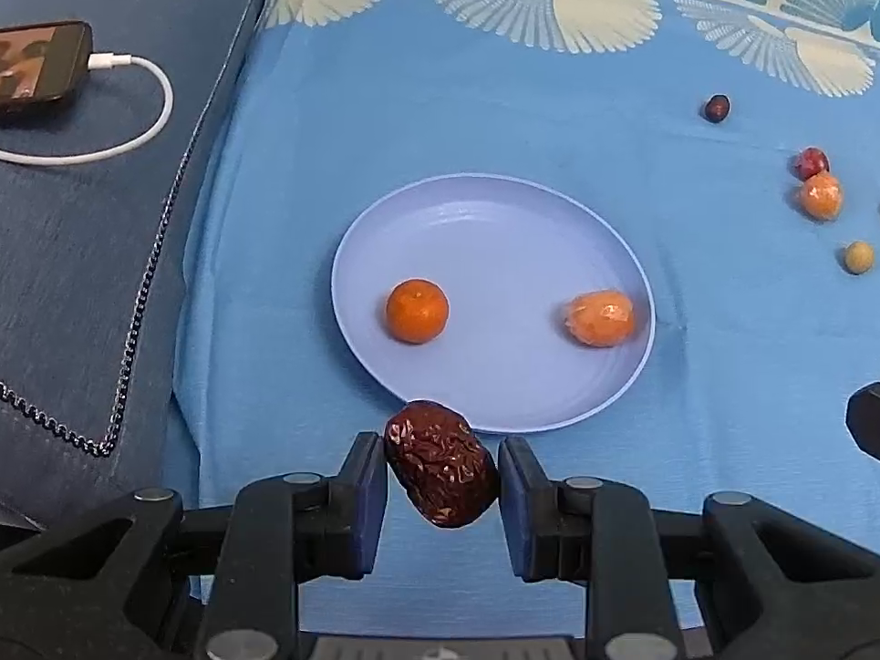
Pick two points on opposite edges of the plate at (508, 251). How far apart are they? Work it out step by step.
Actual span ≈ 19.8 cm
Edges: (340, 241), (645, 360)
Apparent span = sqrt((645 - 340)^2 + (360 - 241)^2) = 327 px
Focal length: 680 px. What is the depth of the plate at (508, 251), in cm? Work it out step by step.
Distance from the camera = focal length * actual span / apparent span = 680 * 19.8 / 327 = 41.2 cm
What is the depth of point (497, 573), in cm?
31.8
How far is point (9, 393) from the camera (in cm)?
22.6
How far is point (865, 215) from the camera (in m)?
0.53
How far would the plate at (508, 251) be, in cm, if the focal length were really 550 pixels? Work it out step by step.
Distance from the camera = focal length * actual span / apparent span = 550 * 19.8 / 327 = 33.3 cm
